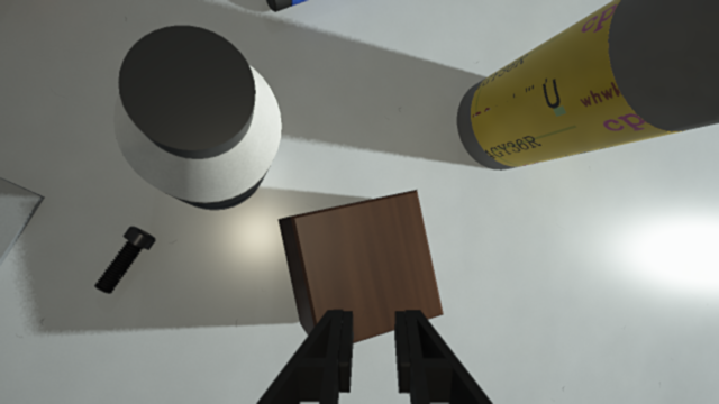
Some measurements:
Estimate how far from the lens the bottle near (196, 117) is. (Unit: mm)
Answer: 94
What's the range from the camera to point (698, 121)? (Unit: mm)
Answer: 134
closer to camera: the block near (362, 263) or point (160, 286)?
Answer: block near (362, 263)
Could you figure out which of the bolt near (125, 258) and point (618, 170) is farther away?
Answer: point (618, 170)
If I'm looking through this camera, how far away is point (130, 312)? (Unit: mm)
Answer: 182
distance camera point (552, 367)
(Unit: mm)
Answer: 245
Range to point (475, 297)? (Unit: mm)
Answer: 233
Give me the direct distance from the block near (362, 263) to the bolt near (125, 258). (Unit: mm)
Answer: 104
